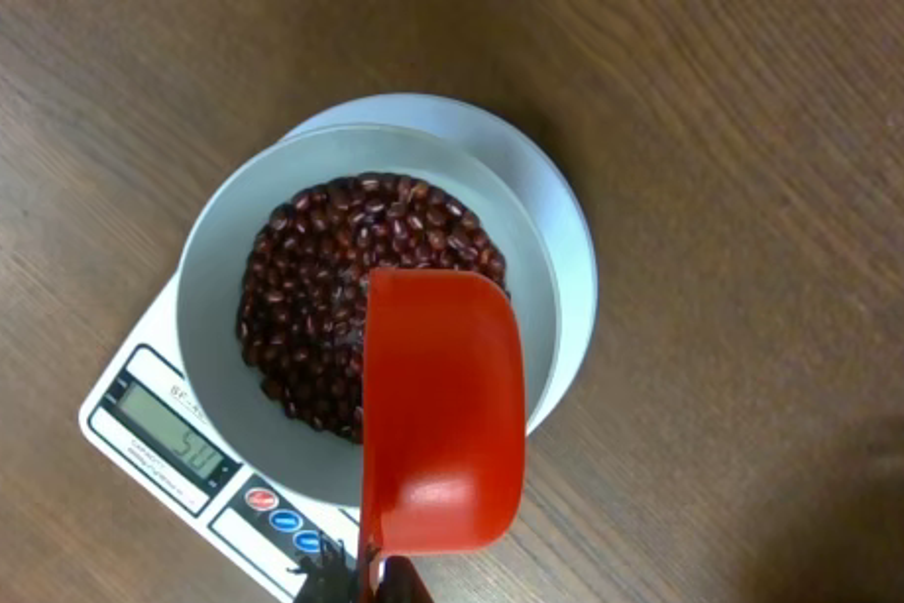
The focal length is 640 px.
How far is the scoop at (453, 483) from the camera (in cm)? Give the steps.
Actual span ≈ 2.6 cm
Opposite edges: (364, 481), (521, 485)
Span in the image = √((521 − 364)² + (485 − 481)²) = 157 px
Distance from the camera = focal length × actual span / span in the image = 640 × 2.6 / 157 = 10.6 cm
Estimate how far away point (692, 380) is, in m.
0.269
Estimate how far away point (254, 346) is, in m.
0.233
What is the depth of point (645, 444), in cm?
27.7
